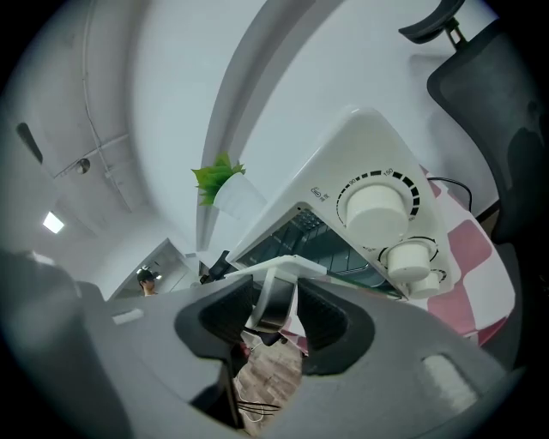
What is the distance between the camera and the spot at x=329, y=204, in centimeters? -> 8.5 centimeters.
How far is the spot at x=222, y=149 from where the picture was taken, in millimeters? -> 757 millimeters.
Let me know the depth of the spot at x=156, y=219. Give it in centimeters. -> 213.8 centimeters.
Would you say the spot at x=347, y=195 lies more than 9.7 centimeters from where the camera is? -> No.
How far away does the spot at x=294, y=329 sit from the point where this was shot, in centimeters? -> 30.1 centimeters.
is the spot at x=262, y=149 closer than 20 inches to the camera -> No.
